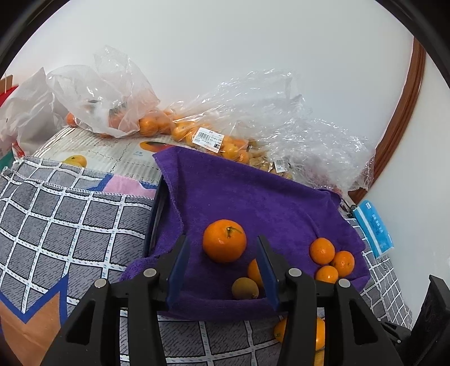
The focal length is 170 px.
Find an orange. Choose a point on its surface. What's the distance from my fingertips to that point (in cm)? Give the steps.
Where the fingertips would meet: pixel (222, 240), depth ≈ 13.1 cm
Orange: pixel (224, 240), depth ≈ 14.9 cm
Ahead = object depth − fingertip depth = 14.9 − 13.1 = 1.8 cm
Right of the fingertips ≈ 0.2 cm
Down from the fingertips ≈ 0.5 cm
Straight-line distance = √(ahead² + right² + down²) = √(1.8² + 0.2² + 0.5²) = 1.9 cm
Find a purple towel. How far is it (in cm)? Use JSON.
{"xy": [247, 197], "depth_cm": 26.7}
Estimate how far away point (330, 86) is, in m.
0.337
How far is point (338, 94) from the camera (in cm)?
35.0
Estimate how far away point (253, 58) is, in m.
0.296
